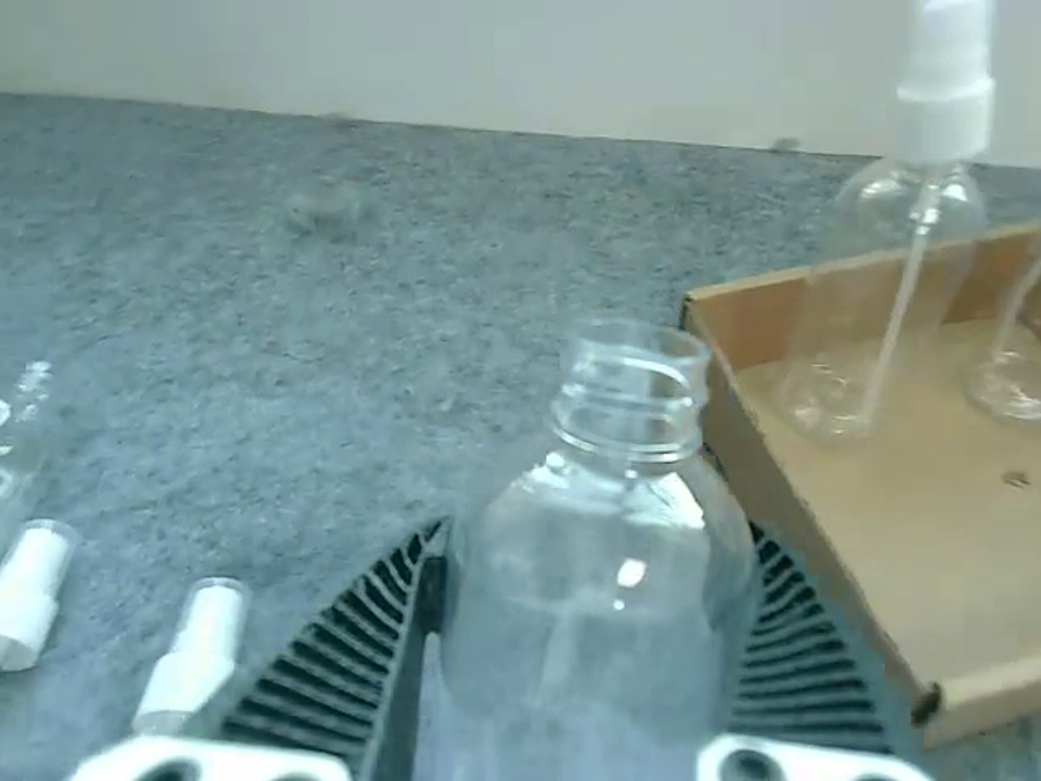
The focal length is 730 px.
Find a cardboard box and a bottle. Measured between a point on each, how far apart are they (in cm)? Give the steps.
Cardboard box: pixel (913, 521), depth ≈ 23.8 cm
Bottle: pixel (602, 601), depth ≈ 10.1 cm
Difference in the image plane ≈ 11.3 cm
Depth difference = 23.8 − 10.1 = 13.7 cm
Total distance = √(difference in the image plane² + depth difference²) = √(11.3² + 13.7²) = 17.8 cm
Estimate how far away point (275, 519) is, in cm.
25.2
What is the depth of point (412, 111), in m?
0.449
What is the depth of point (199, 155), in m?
0.435
